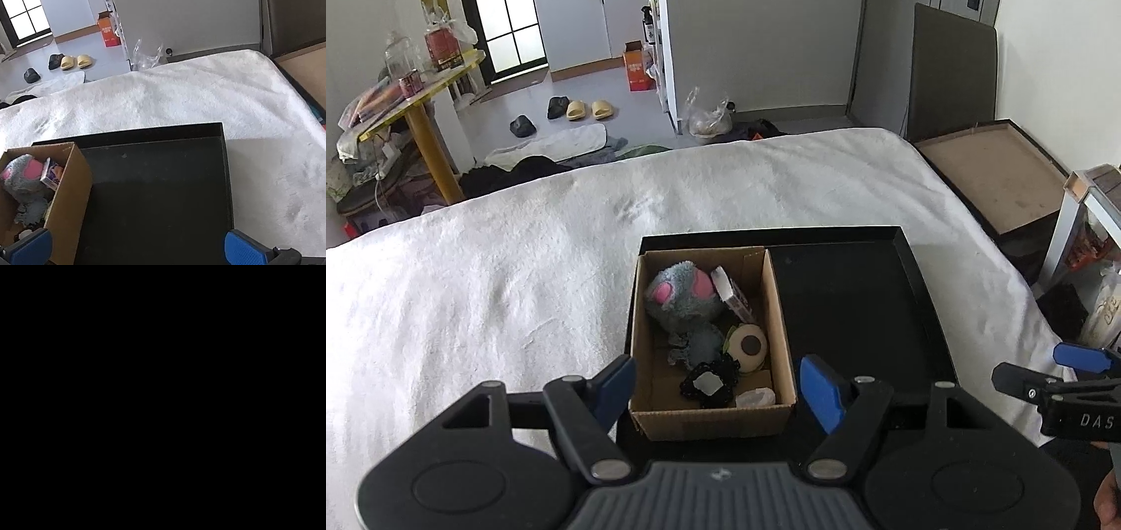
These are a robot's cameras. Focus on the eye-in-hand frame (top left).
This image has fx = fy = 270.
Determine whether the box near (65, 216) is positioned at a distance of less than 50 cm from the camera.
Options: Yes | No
Yes
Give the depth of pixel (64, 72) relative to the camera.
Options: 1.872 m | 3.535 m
1.872 m
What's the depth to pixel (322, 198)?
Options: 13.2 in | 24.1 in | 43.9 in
13.2 in
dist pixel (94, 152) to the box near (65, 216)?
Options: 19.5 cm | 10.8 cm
19.5 cm
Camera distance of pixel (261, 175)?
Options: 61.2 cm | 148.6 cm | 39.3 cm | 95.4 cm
39.3 cm
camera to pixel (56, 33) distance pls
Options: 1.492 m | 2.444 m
2.444 m
